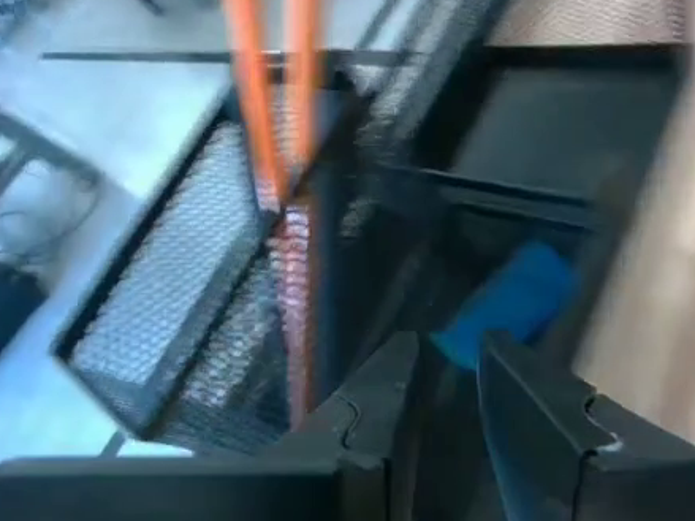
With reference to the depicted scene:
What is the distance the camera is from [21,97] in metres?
2.85

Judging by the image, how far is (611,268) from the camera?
0.17m

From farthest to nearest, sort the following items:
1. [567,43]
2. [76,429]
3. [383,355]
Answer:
1. [76,429]
2. [567,43]
3. [383,355]

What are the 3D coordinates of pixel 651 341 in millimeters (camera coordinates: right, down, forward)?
(98, 26, 154)

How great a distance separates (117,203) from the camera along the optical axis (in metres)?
2.45

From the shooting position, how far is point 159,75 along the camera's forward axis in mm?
2723

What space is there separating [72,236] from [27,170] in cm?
33.0

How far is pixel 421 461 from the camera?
7.05 inches

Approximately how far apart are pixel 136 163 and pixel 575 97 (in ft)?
8.42

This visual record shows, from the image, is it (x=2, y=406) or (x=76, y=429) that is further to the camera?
(x=2, y=406)

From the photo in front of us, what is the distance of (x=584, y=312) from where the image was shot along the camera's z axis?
164mm

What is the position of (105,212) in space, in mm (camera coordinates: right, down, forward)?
(-1084, -214, 2462)

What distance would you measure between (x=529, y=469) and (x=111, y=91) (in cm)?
311.7

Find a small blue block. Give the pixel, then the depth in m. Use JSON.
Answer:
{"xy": [510, 300], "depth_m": 0.176}

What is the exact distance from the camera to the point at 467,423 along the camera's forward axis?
6.93 inches

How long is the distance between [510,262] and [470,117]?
0.09 meters

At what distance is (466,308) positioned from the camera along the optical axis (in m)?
0.18

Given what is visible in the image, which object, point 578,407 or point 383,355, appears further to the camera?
point 383,355
